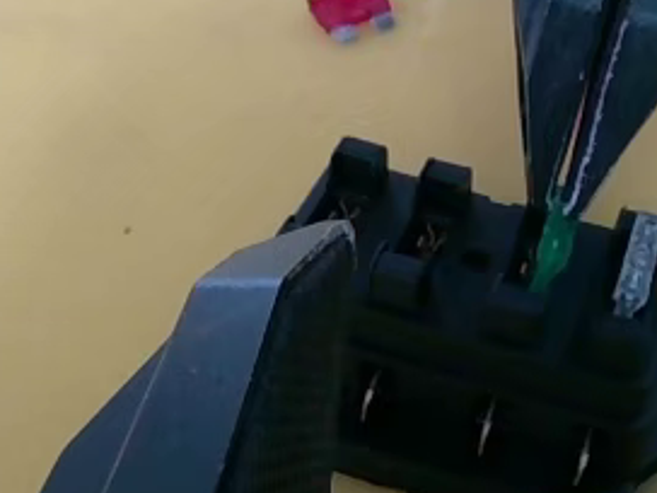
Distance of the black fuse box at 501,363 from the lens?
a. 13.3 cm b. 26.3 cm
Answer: a
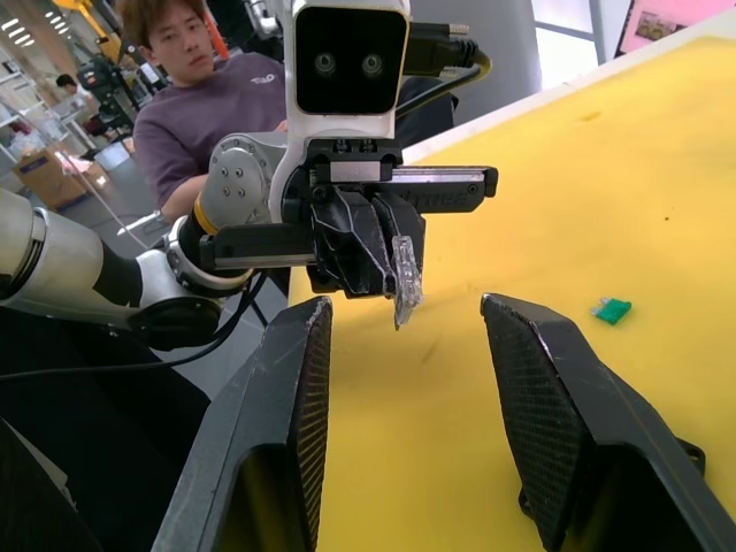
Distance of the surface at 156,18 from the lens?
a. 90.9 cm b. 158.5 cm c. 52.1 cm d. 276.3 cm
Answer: a
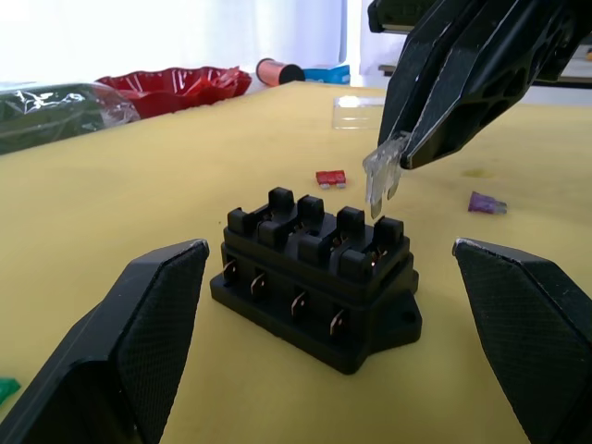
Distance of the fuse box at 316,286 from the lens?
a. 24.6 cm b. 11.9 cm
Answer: b
